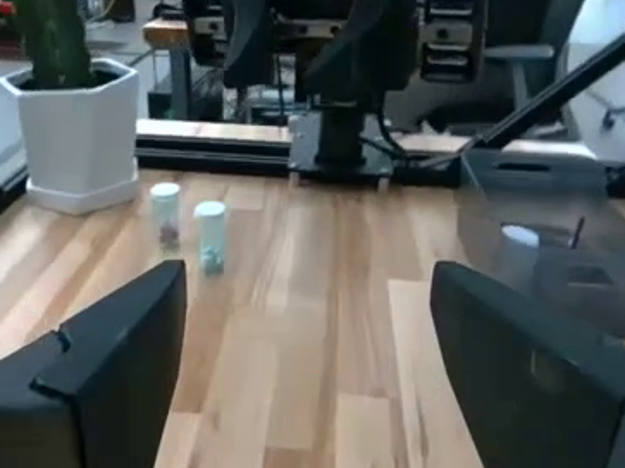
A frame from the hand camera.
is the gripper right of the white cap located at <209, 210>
Yes
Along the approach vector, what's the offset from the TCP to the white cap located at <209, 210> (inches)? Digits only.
14.5
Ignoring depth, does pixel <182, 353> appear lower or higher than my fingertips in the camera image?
Lower
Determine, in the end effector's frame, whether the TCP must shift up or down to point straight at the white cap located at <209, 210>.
down
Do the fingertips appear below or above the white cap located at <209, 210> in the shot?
Below
